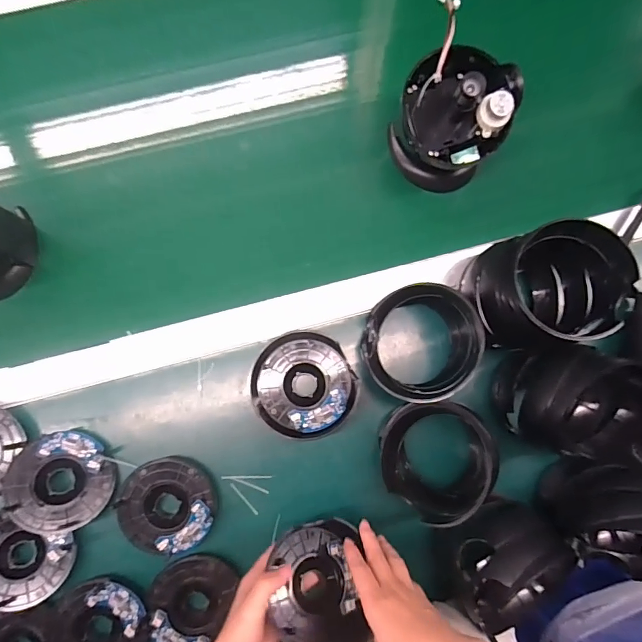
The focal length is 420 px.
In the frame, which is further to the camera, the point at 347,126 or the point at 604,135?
the point at 604,135

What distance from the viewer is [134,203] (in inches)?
21.12

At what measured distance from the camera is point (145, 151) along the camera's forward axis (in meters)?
0.526

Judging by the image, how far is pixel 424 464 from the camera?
475mm

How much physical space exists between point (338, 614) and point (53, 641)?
1.014 feet

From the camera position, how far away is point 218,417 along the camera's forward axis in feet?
1.571

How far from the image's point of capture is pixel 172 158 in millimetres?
530

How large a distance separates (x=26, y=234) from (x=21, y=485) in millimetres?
278

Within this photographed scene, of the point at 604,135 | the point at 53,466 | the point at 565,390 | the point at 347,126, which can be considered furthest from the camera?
the point at 604,135

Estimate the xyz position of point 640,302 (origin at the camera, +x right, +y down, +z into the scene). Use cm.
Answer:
(36.8, -1.9, 48.0)

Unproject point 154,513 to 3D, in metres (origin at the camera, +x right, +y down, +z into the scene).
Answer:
(-0.181, 0.211, 0.449)

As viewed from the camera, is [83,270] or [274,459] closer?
[274,459]

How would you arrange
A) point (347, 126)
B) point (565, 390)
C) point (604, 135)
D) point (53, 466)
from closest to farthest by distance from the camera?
point (565, 390) < point (53, 466) < point (347, 126) < point (604, 135)

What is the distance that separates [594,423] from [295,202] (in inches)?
17.24

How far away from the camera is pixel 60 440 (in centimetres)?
45.4

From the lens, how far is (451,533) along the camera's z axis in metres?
0.428

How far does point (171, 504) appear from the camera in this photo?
1.524 feet

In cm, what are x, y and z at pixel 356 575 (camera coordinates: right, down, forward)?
(3.2, 23.1, 36.0)

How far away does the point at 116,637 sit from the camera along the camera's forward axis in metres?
0.437

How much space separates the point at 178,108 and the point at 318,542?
53.6 centimetres

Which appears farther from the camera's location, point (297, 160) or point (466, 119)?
point (297, 160)

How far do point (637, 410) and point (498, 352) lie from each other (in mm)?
147

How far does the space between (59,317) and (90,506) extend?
0.792 ft
